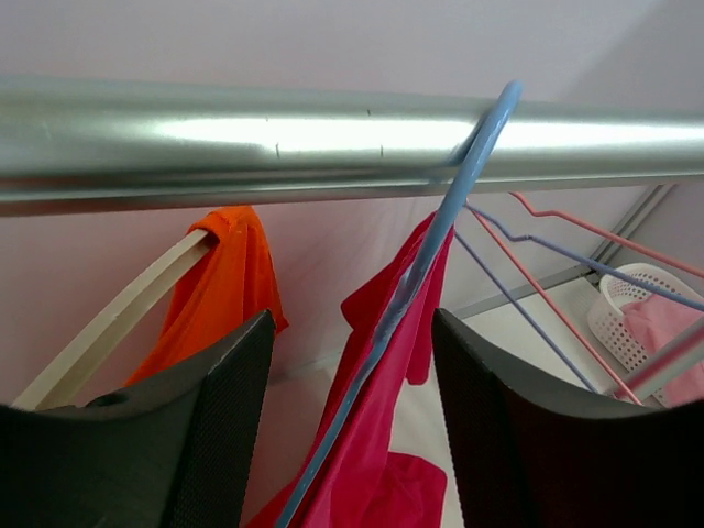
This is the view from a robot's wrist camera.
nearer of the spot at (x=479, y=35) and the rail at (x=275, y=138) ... The rail at (x=275, y=138).
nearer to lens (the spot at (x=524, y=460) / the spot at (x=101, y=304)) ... The spot at (x=524, y=460).
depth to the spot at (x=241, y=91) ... 69 mm.
